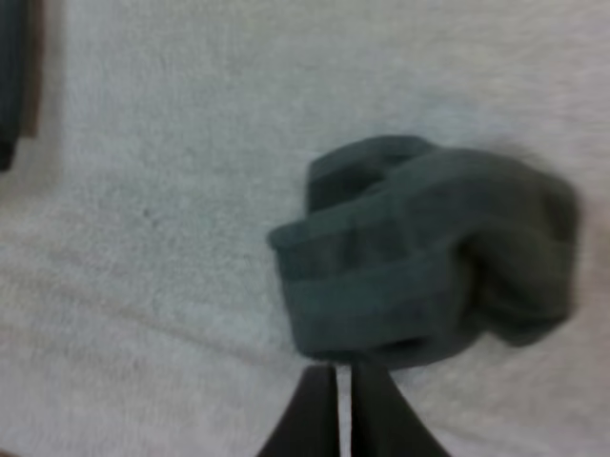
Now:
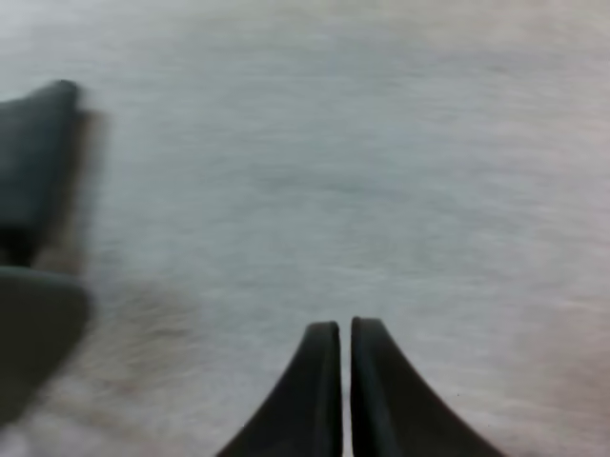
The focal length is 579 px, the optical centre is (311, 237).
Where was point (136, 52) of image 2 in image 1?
out of view
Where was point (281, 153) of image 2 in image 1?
out of view
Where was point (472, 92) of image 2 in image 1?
out of view
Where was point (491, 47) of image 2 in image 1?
out of view
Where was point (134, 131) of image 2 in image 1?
out of view
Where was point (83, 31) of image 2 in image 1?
out of view
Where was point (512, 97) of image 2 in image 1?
out of view
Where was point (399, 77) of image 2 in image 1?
out of view
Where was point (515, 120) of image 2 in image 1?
out of view
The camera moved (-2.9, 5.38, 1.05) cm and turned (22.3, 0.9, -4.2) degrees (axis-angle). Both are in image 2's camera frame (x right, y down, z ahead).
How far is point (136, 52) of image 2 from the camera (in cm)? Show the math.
Match in image 1: out of view, so can't triangulate
Depth by eye: about 54.7 cm
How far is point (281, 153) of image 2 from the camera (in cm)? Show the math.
Match in image 1: out of view, so can't triangulate
Depth by eye: about 46.0 cm
